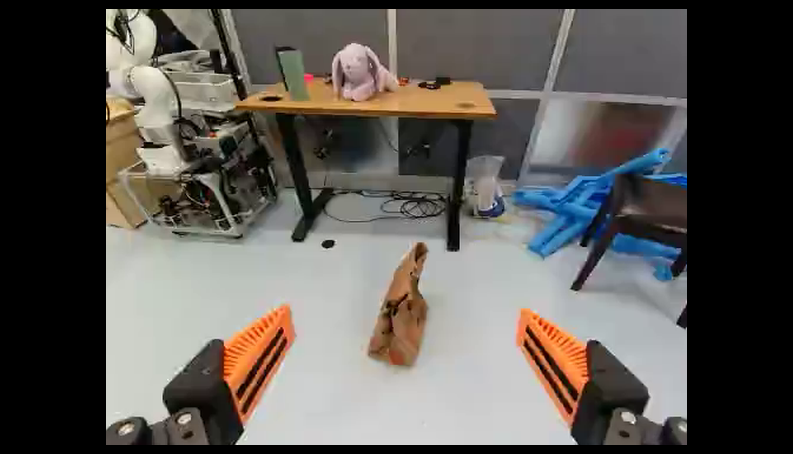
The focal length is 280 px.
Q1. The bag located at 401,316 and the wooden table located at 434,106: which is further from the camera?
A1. the wooden table

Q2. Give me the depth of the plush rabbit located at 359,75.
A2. about 1.22 m

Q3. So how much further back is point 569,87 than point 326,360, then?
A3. about 0.57 m

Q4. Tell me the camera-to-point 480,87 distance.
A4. about 1.48 m

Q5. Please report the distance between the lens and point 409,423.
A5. about 0.85 m

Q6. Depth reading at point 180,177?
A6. about 1.41 m

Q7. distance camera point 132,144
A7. about 1.62 m

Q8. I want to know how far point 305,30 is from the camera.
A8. about 1.60 m

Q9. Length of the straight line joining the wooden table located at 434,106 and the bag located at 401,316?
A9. about 0.85 m

